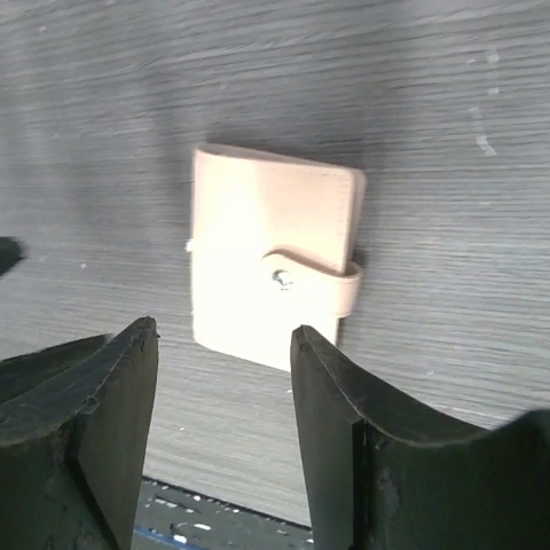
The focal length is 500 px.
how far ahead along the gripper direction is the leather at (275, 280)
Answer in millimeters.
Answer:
57 millimeters
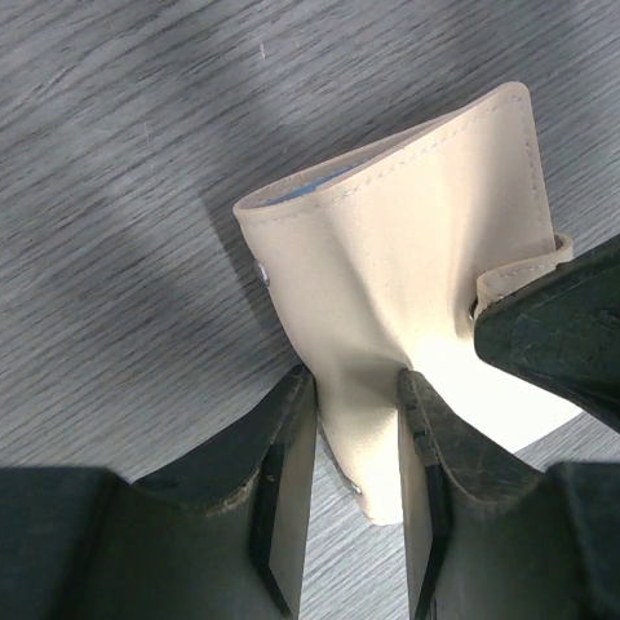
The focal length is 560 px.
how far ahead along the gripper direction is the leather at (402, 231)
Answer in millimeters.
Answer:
12 millimeters
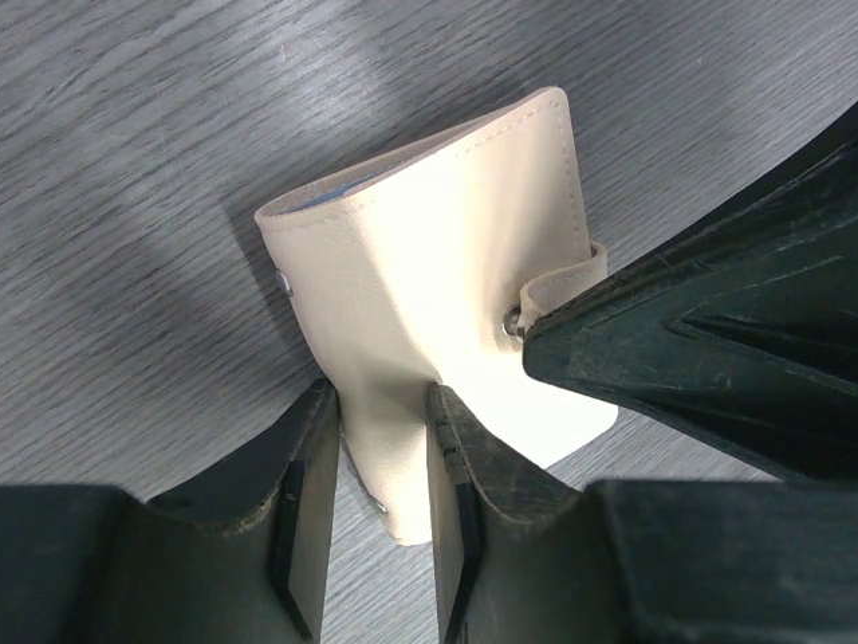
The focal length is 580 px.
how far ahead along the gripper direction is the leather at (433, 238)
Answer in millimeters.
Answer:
13 millimeters
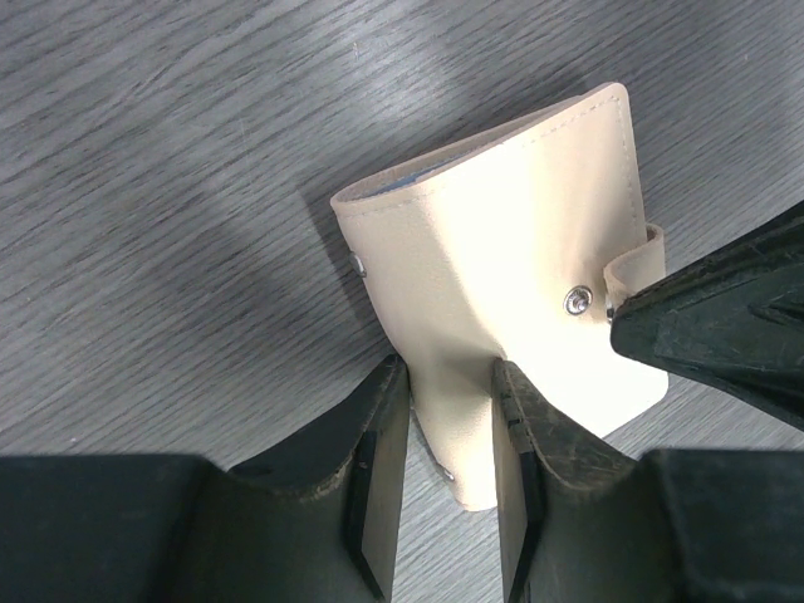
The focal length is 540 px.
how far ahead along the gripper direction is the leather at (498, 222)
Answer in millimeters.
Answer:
13 millimeters
